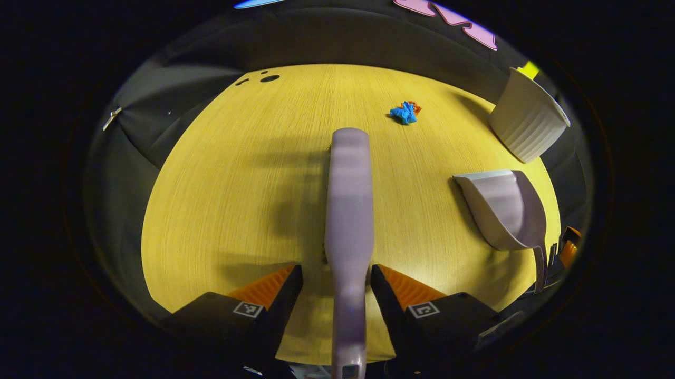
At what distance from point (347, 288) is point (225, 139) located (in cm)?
28.1

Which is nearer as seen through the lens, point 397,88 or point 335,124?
point 335,124

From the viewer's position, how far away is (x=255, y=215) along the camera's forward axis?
16.6cm

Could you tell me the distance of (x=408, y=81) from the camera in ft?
1.105

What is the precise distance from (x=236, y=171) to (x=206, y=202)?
0.062 metres

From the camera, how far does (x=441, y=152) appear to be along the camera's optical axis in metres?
0.218

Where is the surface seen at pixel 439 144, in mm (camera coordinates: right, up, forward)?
(165, 88, 226)

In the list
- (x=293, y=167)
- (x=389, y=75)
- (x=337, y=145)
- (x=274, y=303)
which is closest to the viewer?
(x=274, y=303)

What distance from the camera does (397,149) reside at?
0.703ft

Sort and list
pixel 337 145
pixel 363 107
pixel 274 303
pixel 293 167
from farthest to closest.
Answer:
pixel 363 107
pixel 293 167
pixel 337 145
pixel 274 303

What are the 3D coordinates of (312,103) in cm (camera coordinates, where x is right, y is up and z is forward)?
(-4.2, 17.8, 25.7)

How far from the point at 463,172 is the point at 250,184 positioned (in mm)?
298

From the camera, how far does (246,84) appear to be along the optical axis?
12.40 inches

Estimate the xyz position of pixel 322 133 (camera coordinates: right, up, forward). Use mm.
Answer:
(-19, 93, 221)

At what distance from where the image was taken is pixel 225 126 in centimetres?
23.2

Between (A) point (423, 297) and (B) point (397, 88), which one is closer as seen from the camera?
(A) point (423, 297)

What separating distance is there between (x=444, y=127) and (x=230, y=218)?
376 millimetres

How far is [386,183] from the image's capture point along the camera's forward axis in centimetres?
18.9

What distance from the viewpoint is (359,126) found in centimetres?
23.2

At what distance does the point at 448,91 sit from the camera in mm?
342

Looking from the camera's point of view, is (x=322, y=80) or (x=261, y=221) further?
(x=322, y=80)

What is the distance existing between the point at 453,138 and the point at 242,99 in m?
0.437

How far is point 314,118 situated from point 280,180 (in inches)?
5.06
